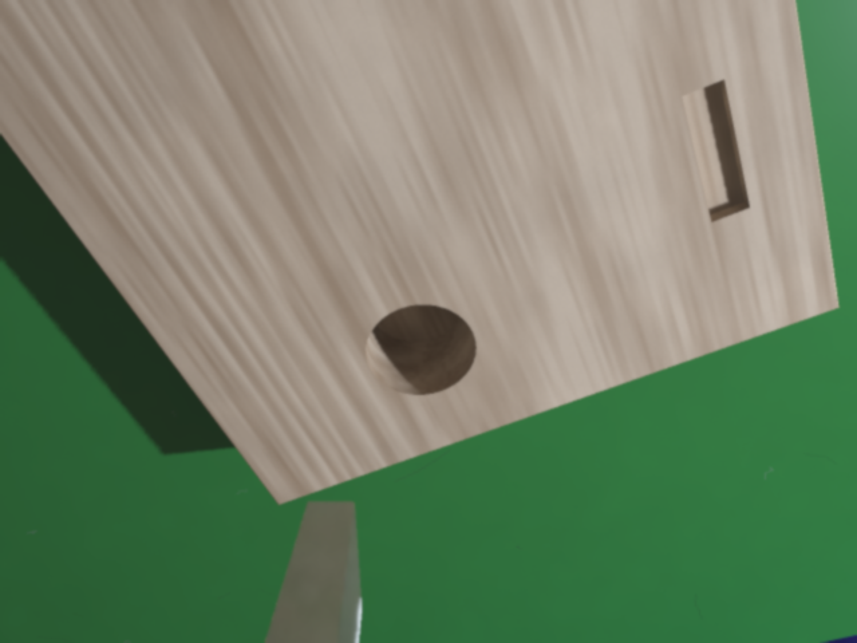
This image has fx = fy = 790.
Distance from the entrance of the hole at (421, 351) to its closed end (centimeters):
3.2
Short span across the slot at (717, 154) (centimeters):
1.2
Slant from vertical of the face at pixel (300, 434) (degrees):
90
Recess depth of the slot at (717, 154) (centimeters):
0.4
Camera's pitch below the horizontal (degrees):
57
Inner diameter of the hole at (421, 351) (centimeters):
3.6
